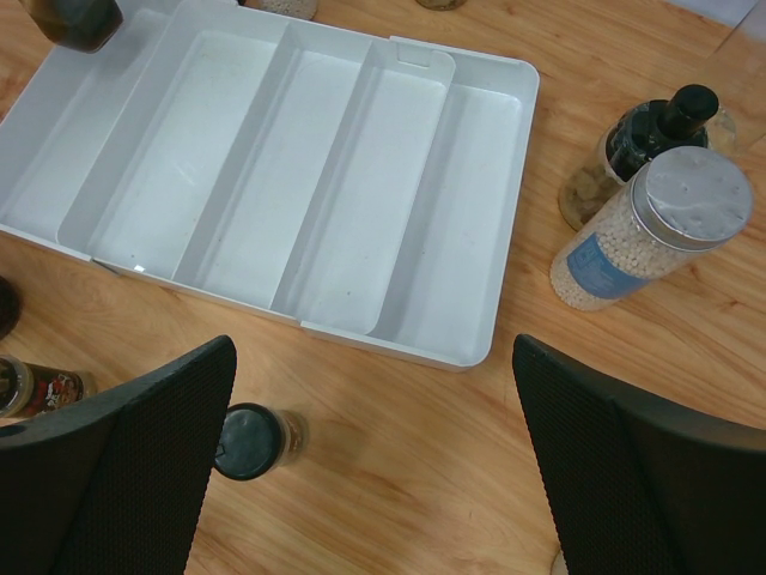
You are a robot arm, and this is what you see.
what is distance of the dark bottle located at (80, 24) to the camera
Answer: It's roughly 371 millimeters from the lens.
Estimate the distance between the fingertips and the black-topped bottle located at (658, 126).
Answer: I'd put it at 255 millimeters.
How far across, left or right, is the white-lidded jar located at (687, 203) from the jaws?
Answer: Just about 163 millimeters right.
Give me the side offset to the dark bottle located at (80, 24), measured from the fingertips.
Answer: It comes to 240 millimeters left.
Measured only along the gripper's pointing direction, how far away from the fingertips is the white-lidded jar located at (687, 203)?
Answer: 108 millimeters in the pointing direction.
